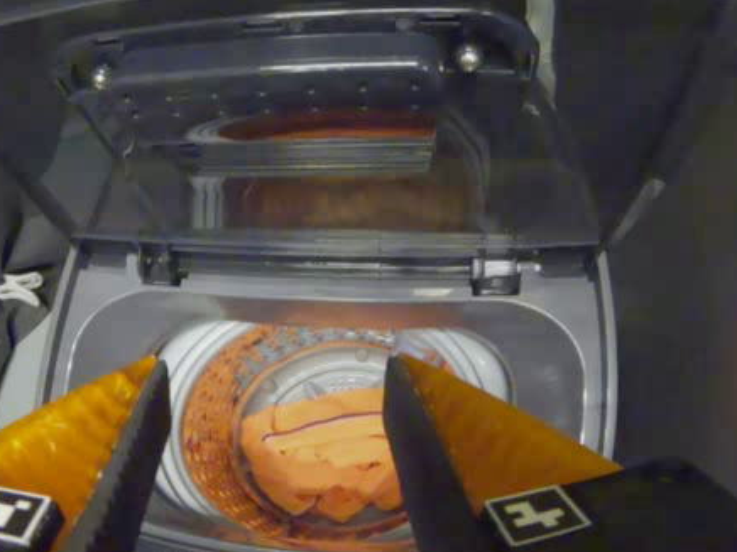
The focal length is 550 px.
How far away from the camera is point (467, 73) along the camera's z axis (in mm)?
192

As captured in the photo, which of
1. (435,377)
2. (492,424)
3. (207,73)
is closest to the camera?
(492,424)

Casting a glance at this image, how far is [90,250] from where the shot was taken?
33.9 centimetres

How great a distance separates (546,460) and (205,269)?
278 mm

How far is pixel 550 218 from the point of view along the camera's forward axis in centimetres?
29.7

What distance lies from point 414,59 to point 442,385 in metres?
0.130

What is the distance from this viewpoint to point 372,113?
213 mm

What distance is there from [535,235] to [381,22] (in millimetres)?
187

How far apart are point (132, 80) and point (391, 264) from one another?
20.1 cm

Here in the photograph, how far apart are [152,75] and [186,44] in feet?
0.069

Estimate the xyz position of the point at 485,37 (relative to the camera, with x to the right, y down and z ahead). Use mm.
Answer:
(45, -95, 176)

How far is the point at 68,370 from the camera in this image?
12.55 inches

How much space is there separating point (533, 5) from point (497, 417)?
147 mm

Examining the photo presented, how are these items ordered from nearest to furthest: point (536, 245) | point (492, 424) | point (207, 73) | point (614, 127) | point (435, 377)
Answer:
point (492, 424) < point (435, 377) < point (207, 73) < point (614, 127) < point (536, 245)

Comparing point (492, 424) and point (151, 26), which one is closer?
point (492, 424)

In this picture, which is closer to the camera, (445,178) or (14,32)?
(14,32)

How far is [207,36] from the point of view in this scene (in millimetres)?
177

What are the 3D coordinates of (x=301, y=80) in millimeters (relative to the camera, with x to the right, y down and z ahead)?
(-24, -84, 192)

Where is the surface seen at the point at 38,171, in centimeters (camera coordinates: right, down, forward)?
(-18.0, -5.8, 25.4)

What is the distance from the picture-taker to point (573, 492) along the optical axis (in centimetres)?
8.9

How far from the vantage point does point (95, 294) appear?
33.2cm

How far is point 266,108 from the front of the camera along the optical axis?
0.209 meters

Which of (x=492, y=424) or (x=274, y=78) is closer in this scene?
(x=492, y=424)
